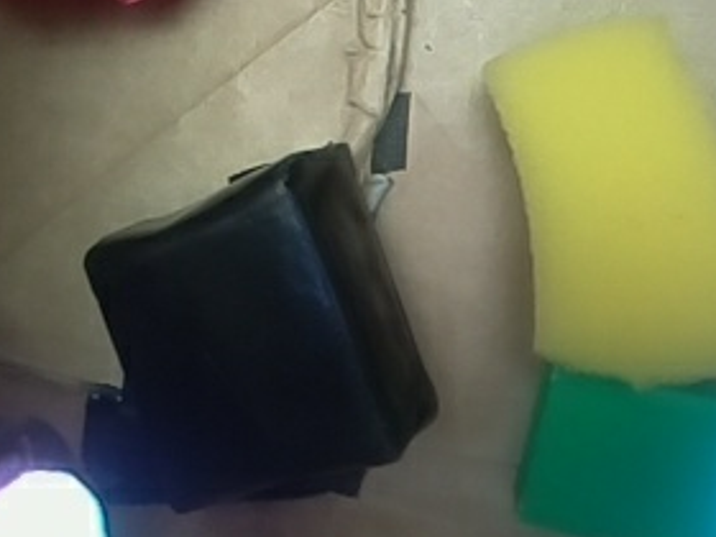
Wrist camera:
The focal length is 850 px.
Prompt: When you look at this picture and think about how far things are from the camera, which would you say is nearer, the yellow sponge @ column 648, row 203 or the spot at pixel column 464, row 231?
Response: The yellow sponge @ column 648, row 203, it seems.

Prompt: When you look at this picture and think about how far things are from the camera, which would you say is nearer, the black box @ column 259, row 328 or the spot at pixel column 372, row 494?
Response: The black box @ column 259, row 328, it seems.

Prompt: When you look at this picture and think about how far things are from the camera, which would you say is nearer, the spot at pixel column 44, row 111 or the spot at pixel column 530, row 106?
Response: The spot at pixel column 530, row 106, it seems.

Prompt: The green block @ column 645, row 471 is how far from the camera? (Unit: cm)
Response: Roughly 14.0 cm from the viewpoint.

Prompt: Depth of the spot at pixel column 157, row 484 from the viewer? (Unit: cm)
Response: The camera is 14.4 cm from the spot at pixel column 157, row 484.

